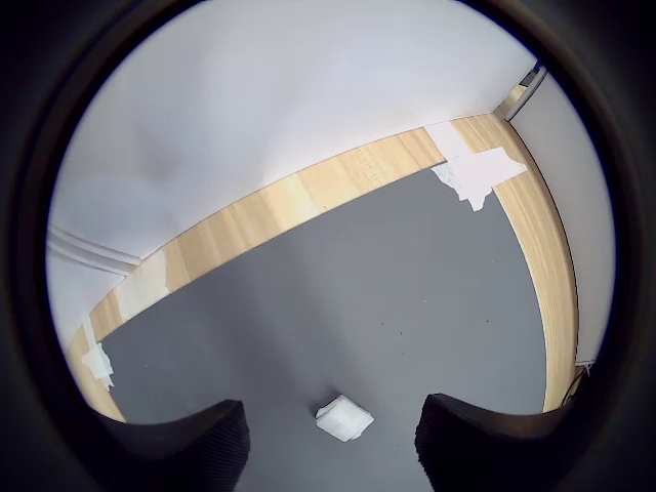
- How far into the scene is the white terminal at (345, 418), counting from the camera? Answer in cm. Format: JSON
- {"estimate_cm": 13.7}
- If you measured straight from the white terminal at (345, 418) to pixel (332, 465) with a ruler, what would you get? Answer in cm. Format: JSON
- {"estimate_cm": 5.2}
- From the camera, how far is pixel (165, 242)? Answer in cm. Format: JSON
- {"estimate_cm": 15.9}
- Which is closest to the camera between pixel (173, 312) and pixel (522, 129)? Format: JSON
- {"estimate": "pixel (173, 312)"}
- Pixel (373, 177) and pixel (203, 196): which is further from the camera? Format: JSON
- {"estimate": "pixel (373, 177)"}
- How far does the camera sit from pixel (371, 313)? Answer in cm. Format: JSON
- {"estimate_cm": 16.2}
- Could you estimate how far pixel (332, 465) is from the camera? Answer in cm. Format: JSON
- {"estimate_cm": 13.7}
- how far pixel (522, 129) from pixel (373, 177)
Answer in cm. Format: JSON
- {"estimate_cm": 19.3}
